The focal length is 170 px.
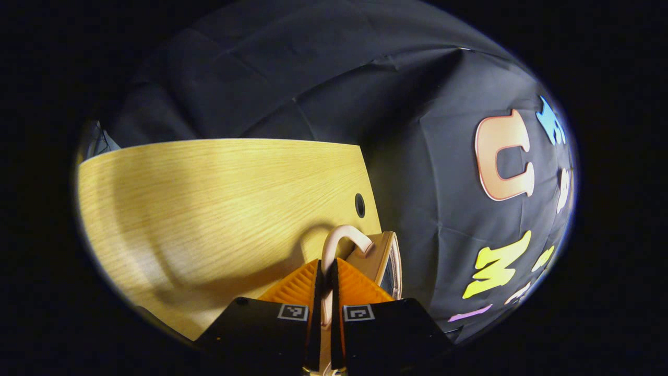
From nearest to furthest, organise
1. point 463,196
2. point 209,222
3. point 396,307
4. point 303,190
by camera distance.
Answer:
1. point 396,307
2. point 209,222
3. point 303,190
4. point 463,196

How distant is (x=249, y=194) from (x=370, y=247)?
0.543 feet

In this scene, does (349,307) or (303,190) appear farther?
(303,190)

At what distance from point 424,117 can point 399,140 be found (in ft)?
0.333

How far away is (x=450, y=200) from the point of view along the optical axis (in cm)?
37.5

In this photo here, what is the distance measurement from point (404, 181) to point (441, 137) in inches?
6.79

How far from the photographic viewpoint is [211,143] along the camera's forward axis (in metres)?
0.096

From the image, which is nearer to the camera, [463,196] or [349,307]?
[349,307]

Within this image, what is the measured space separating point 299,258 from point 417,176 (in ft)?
1.229

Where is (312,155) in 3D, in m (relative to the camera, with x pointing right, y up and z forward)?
(-0.027, 0.054, 0.219)

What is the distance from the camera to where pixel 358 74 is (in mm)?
343

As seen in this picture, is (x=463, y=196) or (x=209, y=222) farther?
(x=463, y=196)

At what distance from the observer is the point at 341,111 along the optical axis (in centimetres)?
42.5

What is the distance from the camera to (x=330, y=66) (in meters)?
0.308

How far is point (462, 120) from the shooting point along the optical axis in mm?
303

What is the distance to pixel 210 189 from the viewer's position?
92mm

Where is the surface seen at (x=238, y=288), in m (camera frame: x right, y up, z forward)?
(-0.067, -0.079, 0.086)

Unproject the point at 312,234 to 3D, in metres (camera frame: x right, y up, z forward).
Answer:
(-0.022, -0.056, 0.182)

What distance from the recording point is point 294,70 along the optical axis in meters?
0.308

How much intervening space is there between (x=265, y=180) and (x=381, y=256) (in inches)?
6.34

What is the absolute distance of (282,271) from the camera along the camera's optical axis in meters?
0.127

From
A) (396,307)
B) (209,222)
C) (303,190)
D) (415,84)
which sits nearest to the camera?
(396,307)

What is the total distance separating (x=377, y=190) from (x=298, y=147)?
1.034 feet
